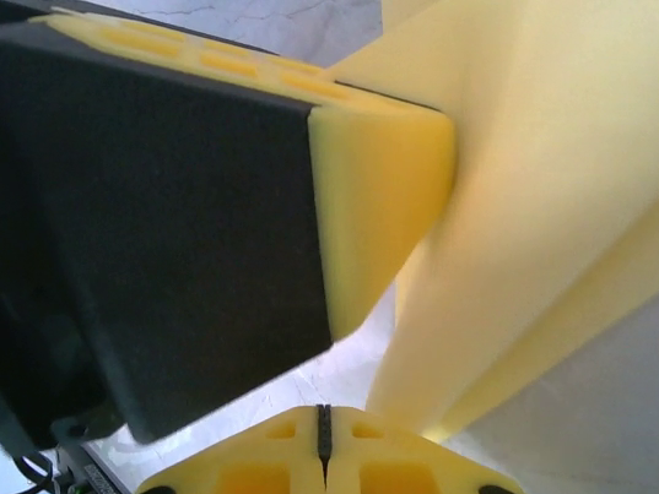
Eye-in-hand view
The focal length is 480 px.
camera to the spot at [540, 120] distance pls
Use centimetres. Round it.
I'd estimate 8 centimetres.
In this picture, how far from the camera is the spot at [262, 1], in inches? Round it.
Close to 5 inches.
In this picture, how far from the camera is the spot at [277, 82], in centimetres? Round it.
It's about 7 centimetres away.
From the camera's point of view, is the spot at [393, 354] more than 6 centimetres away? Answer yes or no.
yes
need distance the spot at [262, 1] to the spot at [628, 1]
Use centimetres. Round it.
About 9 centimetres.
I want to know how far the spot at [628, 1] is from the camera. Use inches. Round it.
The depth is 3 inches.
